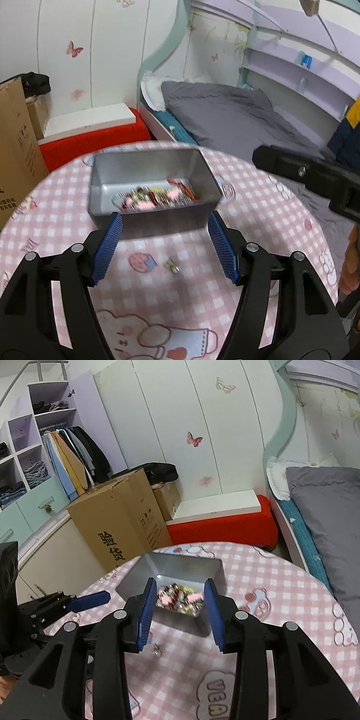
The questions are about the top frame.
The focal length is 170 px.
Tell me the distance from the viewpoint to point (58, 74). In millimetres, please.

778 millimetres

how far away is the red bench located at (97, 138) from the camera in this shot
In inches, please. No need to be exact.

38 inches

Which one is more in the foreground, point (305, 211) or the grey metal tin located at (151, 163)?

the grey metal tin located at (151, 163)

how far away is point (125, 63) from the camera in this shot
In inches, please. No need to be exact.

39 inches

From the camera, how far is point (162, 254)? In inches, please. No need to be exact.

8 inches

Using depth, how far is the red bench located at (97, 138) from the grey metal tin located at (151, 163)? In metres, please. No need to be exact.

0.89 metres

